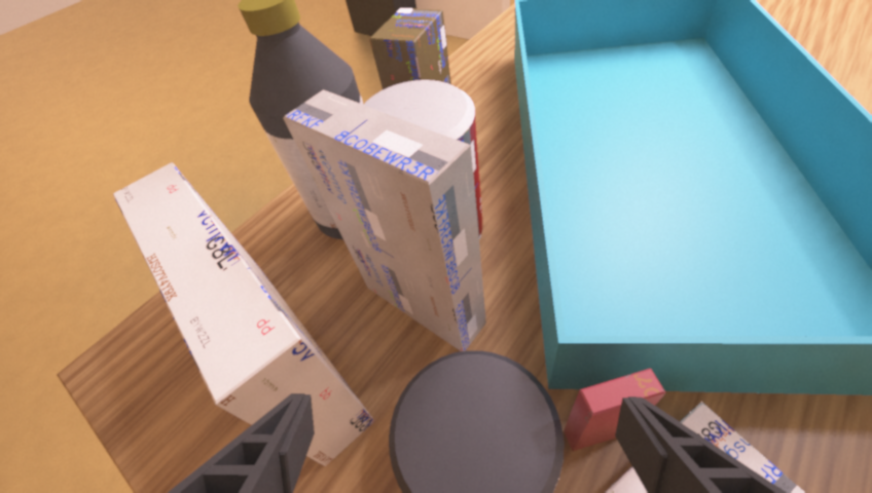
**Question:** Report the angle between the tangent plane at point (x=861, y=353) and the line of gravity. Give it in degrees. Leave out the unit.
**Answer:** 0

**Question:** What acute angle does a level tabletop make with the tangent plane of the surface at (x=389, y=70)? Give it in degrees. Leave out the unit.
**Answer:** 90

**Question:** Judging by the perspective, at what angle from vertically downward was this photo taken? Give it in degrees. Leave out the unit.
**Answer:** 39

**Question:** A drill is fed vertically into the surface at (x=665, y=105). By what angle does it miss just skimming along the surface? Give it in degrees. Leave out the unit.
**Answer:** 90

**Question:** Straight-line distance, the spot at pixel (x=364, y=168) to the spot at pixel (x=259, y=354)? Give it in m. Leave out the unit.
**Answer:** 0.083

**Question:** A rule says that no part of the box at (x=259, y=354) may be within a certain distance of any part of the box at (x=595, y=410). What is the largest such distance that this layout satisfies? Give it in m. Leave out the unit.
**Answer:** 0.107

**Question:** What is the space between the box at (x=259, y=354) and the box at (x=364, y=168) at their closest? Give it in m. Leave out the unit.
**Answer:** 0.051

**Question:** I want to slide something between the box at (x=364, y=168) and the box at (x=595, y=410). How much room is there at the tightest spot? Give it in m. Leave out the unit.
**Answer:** 0.071

